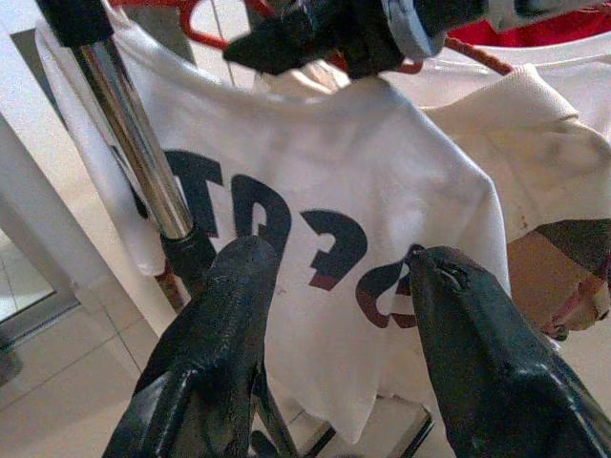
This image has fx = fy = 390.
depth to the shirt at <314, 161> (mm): 274
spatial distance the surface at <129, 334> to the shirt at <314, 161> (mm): 947
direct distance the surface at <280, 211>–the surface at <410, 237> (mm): 107
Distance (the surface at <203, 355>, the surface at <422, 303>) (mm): 56
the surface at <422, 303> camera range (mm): 95
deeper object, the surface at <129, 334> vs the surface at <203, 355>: surface at <129, 334>
